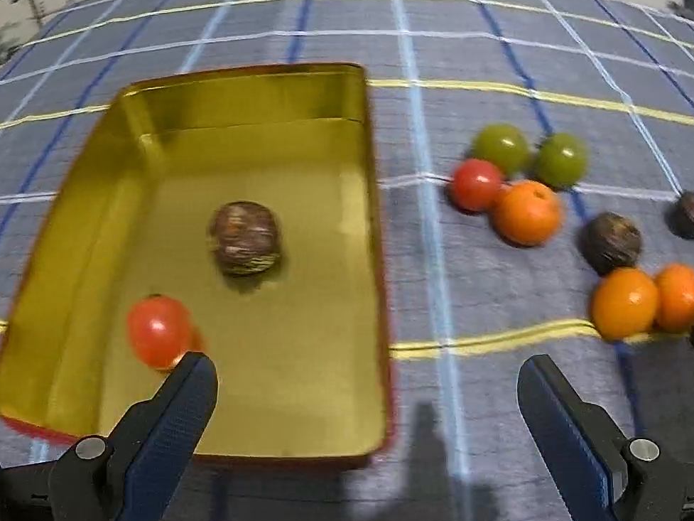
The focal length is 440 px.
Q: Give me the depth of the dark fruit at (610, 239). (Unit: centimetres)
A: 21.5
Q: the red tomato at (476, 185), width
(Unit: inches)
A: 1.1
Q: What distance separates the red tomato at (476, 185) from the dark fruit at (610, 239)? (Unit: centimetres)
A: 8.3
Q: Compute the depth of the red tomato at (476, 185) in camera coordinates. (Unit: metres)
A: 0.238
